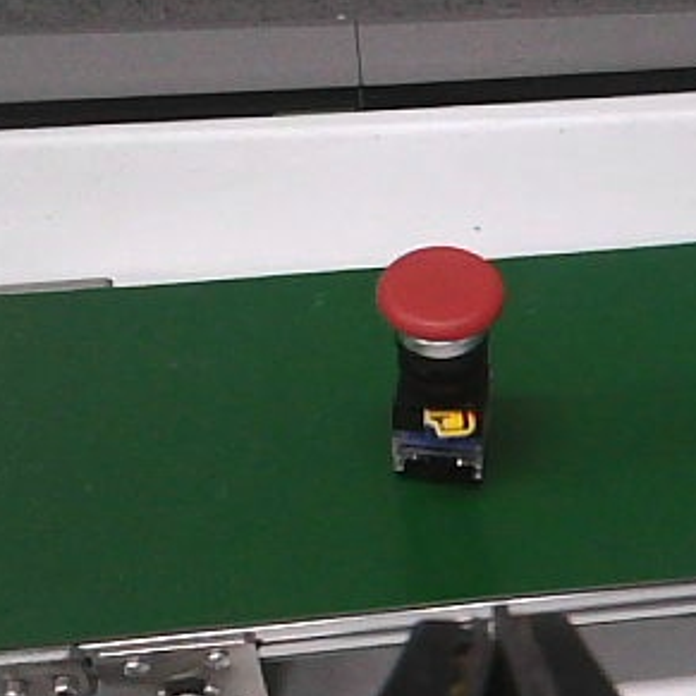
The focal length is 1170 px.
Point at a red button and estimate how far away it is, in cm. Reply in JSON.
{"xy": [438, 292], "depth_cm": 33.7}
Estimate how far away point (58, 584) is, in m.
0.368
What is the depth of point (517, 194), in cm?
57.6
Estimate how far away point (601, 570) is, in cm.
37.4
